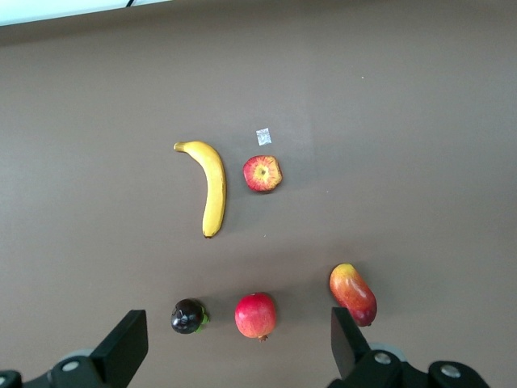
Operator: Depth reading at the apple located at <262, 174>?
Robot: 54.2 cm
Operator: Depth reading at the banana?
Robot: 57.6 cm
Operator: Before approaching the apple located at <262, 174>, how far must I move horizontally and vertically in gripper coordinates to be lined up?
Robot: Right by 1.3 cm, up by 6.9 cm
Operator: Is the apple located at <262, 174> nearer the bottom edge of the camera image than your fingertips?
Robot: No
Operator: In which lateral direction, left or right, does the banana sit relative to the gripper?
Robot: Left
